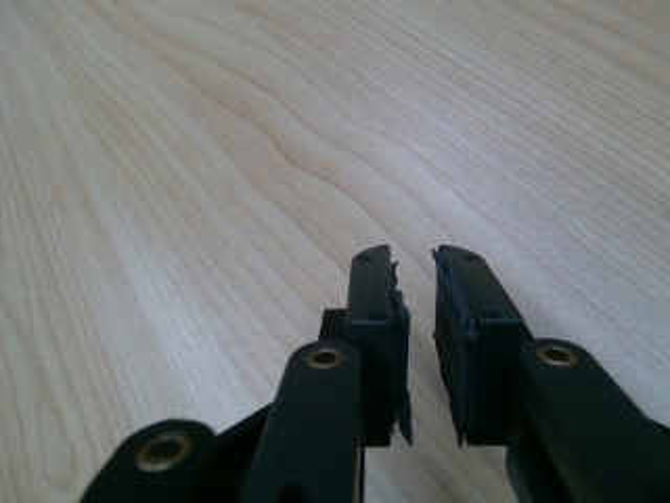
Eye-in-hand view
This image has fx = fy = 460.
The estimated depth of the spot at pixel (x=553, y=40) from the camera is 0.161 m.
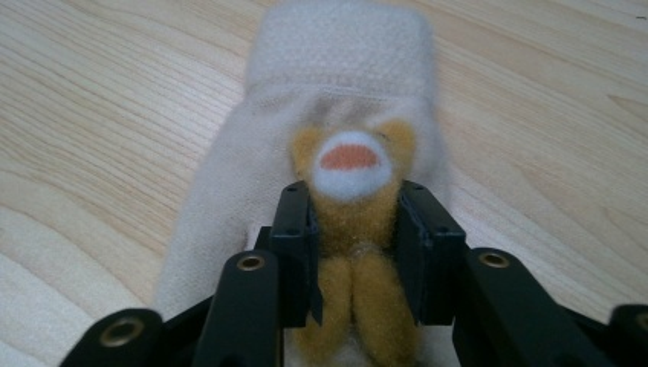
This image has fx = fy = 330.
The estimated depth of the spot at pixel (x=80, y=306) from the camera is 0.106 m.
